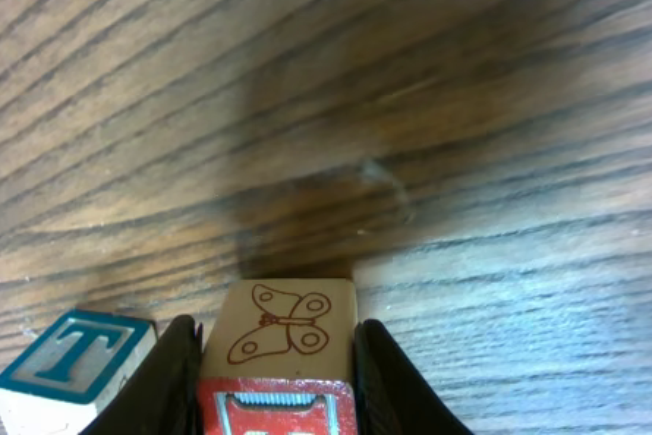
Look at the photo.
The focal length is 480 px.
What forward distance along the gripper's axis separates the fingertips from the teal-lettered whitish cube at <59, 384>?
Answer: 0.011 meters
